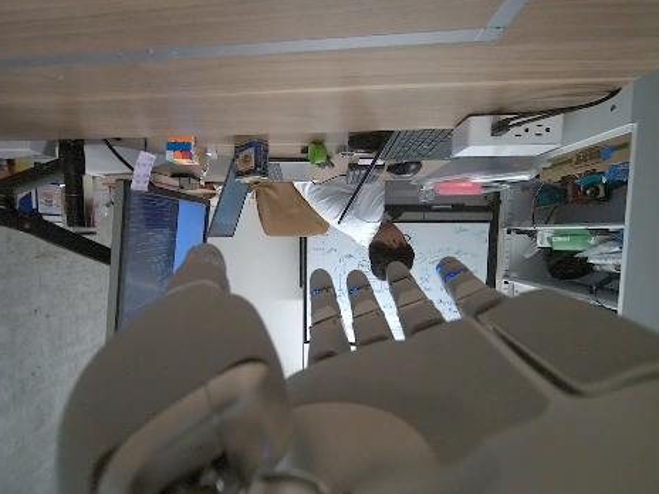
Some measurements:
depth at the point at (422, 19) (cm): 29
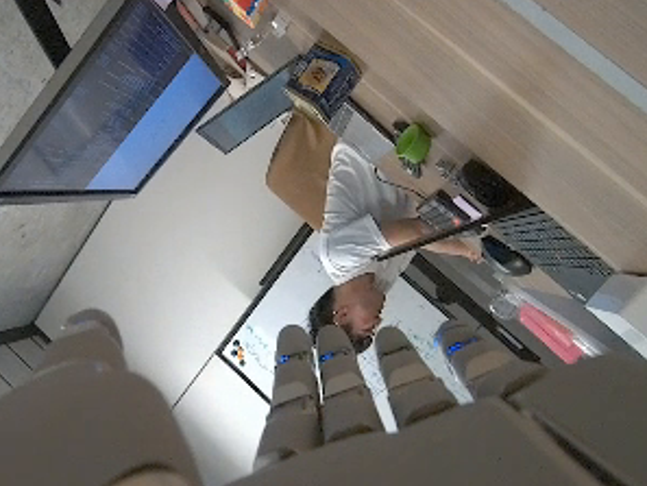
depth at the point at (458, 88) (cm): 48
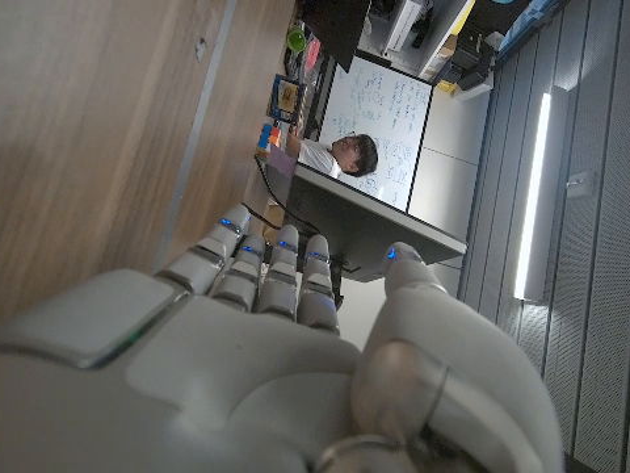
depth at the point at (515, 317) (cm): 170
